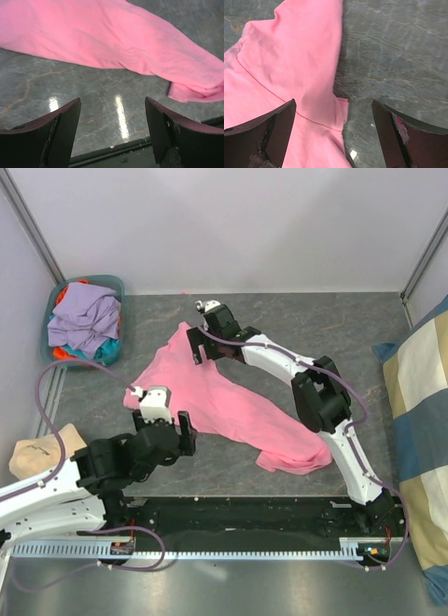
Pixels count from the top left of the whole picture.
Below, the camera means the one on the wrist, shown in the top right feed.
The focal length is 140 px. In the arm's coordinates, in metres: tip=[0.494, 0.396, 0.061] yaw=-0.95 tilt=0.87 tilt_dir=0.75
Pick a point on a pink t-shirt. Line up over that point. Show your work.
Pink t-shirt: pixel (293, 63)
Going straight down, the gripper lands at: (336, 100)
Gap right in the picture ≈ -0.059 m
Gap up in the picture ≈ 0.050 m
Picture right, in the arm's axes = (cos(yaw), sin(yaw)) = (cos(-0.95), sin(-0.95)) = (0.582, -0.813)
Picture up, in the arm's axes = (-sin(yaw), cos(yaw)) = (0.813, 0.582)
Move = gap right · picture right + gap up · picture up = -0.059 · (0.582, -0.813) + 0.050 · (0.813, 0.582) = (0.006, 0.077) m
New position = tip + move = (0.494, 0.396) + (0.006, 0.077) = (0.500, 0.473) m
Length of the move = √(0.006² + 0.077²) = 0.077 m
Lined up to begin with (within 0.02 m)? 0.077 ≥ 0.02, so no
